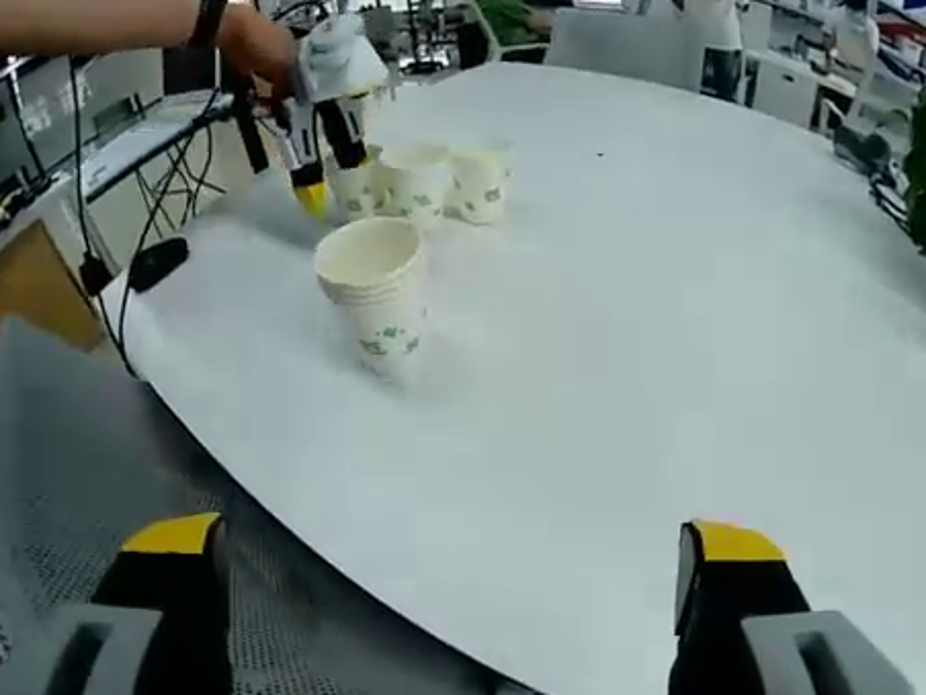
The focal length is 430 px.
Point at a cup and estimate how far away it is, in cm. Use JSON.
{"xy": [369, 263], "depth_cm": 30.6}
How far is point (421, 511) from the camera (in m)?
0.25
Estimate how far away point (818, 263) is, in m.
0.38
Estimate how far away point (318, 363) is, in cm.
34.2
